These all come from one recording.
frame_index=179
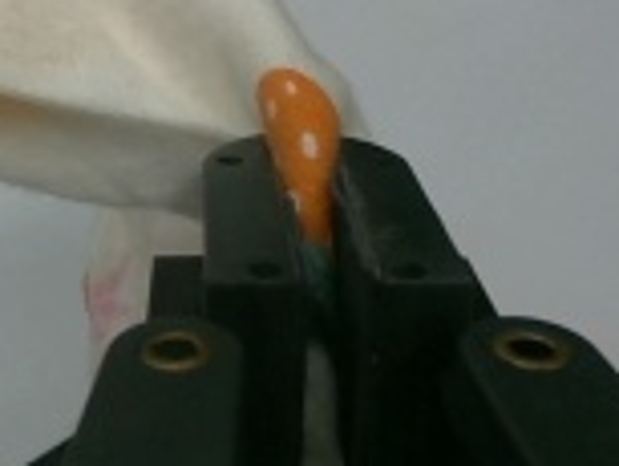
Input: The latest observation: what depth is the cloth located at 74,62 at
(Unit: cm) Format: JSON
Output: {"estimate_cm": 12.9}
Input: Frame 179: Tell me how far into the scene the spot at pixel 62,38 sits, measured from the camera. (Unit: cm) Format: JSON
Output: {"estimate_cm": 13.0}
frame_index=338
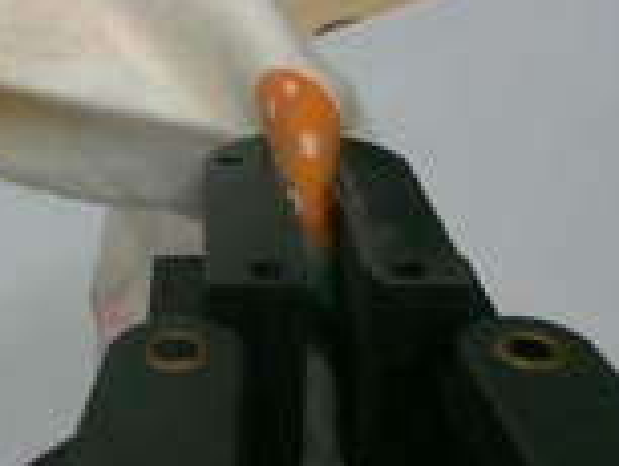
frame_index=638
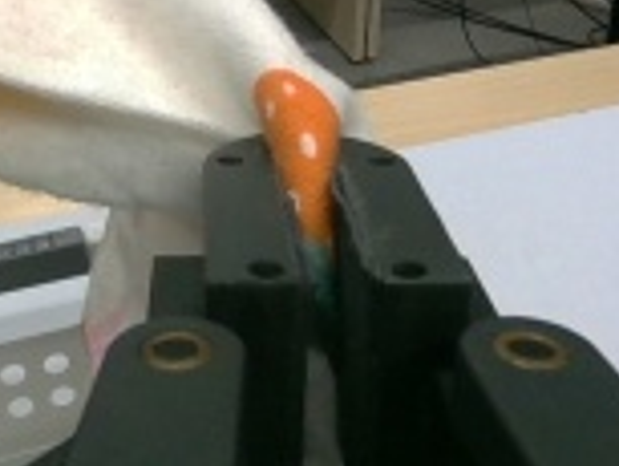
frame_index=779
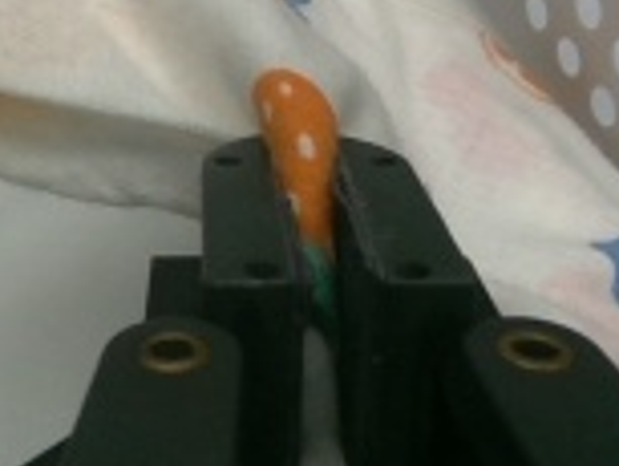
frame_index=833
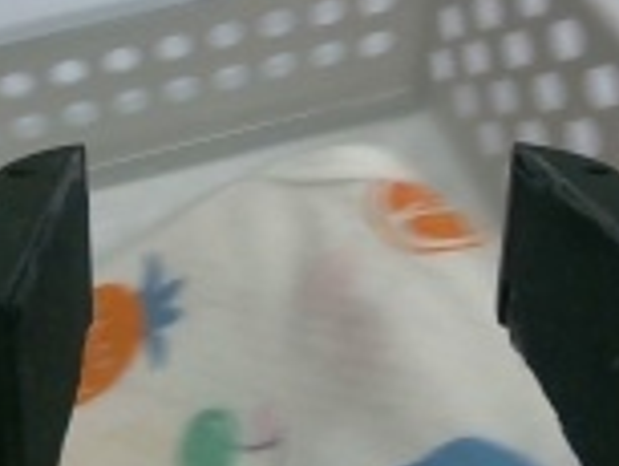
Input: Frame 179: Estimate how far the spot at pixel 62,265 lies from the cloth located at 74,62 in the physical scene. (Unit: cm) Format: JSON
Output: {"estimate_cm": 16.7}
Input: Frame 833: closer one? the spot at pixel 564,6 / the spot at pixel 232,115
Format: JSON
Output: {"estimate": "spot at pixel 564,6"}
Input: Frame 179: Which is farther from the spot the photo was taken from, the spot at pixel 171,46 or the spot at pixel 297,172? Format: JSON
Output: {"estimate": "spot at pixel 171,46"}
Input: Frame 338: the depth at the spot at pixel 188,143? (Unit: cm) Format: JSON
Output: {"estimate_cm": 13.0}
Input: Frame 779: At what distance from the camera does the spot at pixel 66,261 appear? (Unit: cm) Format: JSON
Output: {"estimate_cm": 20.4}
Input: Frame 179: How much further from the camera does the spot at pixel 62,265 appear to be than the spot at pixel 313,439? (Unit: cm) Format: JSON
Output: {"estimate_cm": 19.4}
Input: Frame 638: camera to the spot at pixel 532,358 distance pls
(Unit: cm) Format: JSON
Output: {"estimate_cm": 7.5}
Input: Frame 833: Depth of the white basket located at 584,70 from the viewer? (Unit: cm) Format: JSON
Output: {"estimate_cm": 18.8}
